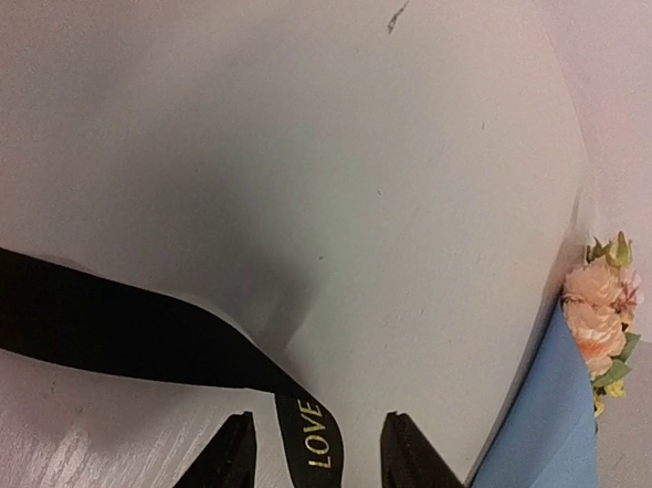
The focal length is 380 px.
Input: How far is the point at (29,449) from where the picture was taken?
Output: 7.5 cm.
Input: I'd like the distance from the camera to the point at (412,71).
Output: 15.5 cm.
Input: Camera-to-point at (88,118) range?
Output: 8.2 cm.
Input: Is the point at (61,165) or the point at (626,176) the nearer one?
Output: The point at (61,165).
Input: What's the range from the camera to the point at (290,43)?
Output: 11.6 cm.
